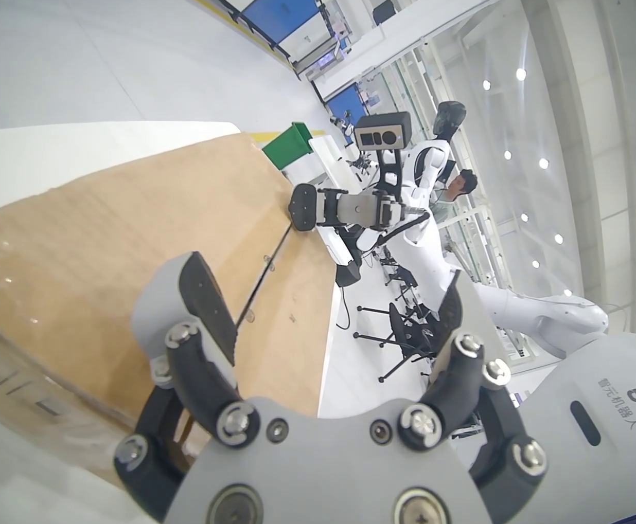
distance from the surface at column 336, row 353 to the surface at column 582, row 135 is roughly 5.1 m
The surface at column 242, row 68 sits 2.6 m from the camera.
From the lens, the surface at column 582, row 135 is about 3.4 m away.
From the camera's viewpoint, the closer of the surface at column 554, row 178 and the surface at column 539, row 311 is the surface at column 539, row 311.
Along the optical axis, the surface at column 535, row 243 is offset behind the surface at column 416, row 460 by 5.3 m.
